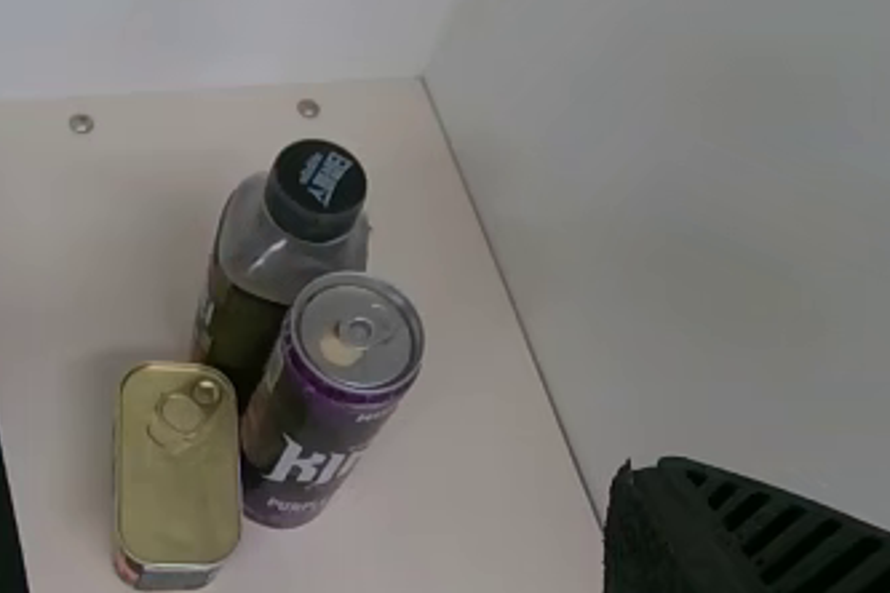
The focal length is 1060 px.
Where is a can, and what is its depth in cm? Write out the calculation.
Location: (351, 351)
Edges: (265, 374), (377, 430)
Apparent span = sqrt((377 - 265)^2 + (430 - 374)^2) = 125 px
Actual span ≈ 5.1 cm
Depth = focal length * actual span / apparent span = 1060 * 5.1 / 125 = 43.2 cm
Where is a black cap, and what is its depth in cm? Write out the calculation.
Location: (314, 190)
Edges: (267, 177), (363, 204)
Apparent span = sqrt((363 - 267)^2 + (204 - 177)^2) = 100 px
Actual span ≈ 3.9 cm
Depth = focal length * actual span / apparent span = 1060 * 3.9 / 100 = 41.3 cm
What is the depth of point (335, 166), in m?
0.42
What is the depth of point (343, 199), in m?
0.42
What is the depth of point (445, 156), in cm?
66.6
